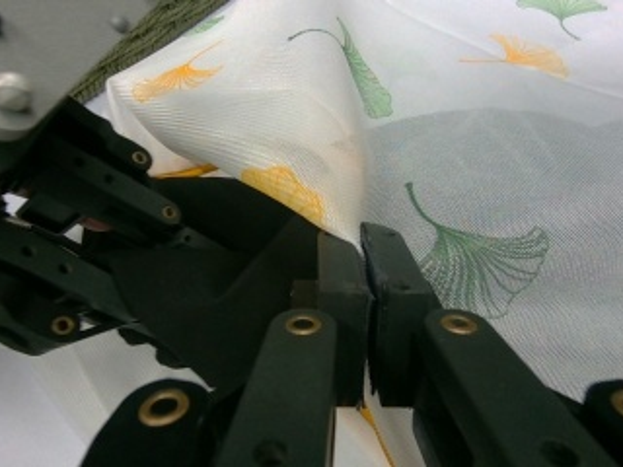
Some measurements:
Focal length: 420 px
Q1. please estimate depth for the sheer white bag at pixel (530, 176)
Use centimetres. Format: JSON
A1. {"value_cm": 24}

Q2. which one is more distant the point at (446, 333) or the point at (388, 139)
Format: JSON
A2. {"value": "point at (388, 139)"}

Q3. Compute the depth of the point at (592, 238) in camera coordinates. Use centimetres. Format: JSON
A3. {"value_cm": 22}

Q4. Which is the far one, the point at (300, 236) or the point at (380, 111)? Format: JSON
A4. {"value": "point at (380, 111)"}

